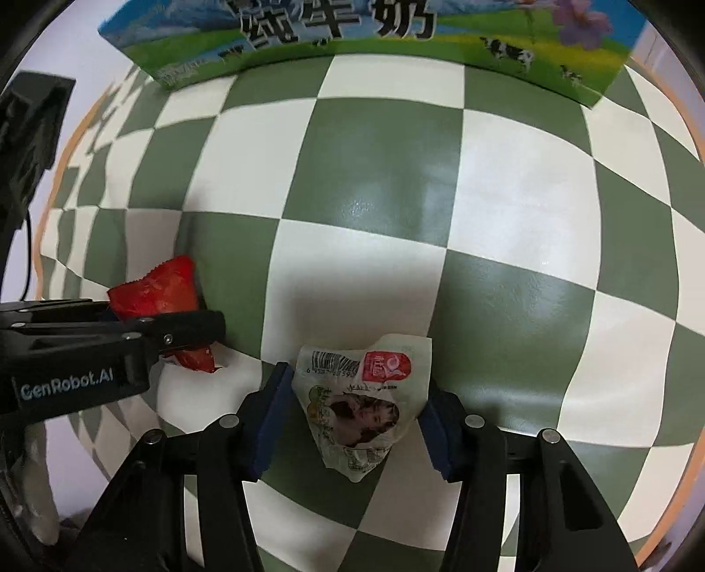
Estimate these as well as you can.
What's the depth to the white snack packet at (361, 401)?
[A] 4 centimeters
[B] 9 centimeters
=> [B]
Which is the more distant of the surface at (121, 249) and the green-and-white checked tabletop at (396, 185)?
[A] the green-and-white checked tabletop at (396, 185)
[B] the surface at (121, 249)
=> [B]
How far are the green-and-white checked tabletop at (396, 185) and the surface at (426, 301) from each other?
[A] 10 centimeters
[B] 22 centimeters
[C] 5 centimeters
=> [C]
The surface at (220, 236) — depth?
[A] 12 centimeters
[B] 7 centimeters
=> [A]
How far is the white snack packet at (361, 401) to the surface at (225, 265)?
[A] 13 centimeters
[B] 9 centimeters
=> [B]
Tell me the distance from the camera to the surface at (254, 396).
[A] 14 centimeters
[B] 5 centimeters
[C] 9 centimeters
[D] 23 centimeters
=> [C]
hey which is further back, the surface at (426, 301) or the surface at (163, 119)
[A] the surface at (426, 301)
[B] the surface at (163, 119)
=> [B]
